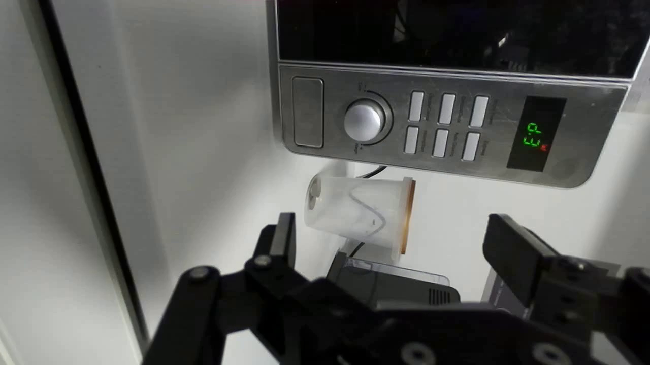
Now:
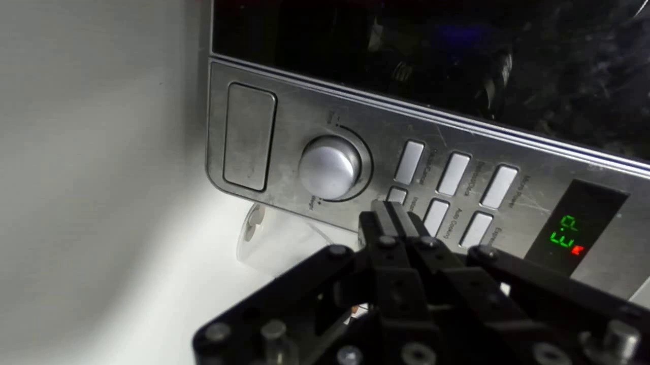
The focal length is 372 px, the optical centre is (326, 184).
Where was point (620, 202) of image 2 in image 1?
[562, 105]
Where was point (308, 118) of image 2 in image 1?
[345, 90]
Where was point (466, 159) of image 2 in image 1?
[453, 96]
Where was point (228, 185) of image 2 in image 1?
[298, 147]
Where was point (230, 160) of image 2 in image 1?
[298, 129]
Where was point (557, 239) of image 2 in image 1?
[528, 141]
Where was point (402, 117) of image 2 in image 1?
[406, 76]
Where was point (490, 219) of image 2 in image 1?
[478, 135]
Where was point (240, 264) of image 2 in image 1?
[308, 228]
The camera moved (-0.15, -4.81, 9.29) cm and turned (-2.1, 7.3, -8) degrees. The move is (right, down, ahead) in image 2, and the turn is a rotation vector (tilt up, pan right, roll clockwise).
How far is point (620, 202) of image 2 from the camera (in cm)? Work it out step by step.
Match in image 1: (562, 105)
Lens distortion: small
Without the rotation = (562, 105) rotated by (2.1, -7.3, 8) degrees = (510, 125)
Shift in x = 510 - 620 = -110 px
Pixels from centre = 510 - 326 = 184 px
Depth = (focal length * move right - pixels from centre * move ahead) / shift = (372 * (-0.15) - 184 * 9.29) / (-110) = (-55.8 - 1709.36) / (-110) = -1765.16 / (-110) = 16.0 cm
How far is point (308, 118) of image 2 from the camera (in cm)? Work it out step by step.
Match in image 1: (345, 90)
Lens distortion: small
Without the rotation = (345, 90) rotated by (2.1, -7.3, 8) degrees = (312, 76)
Shift in y = 76 - 118 = -42 px
Pixels from centre = 76 - 184 = -108 px
Depth = (focal length * move down - pixels from centre * move ahead) / shift = (372 * (-4.81) - (-108) * 9.29) / (-42) = (-1789.32 - (-1003.32)) / (-42) = -786 / (-42) = 18.7 cm
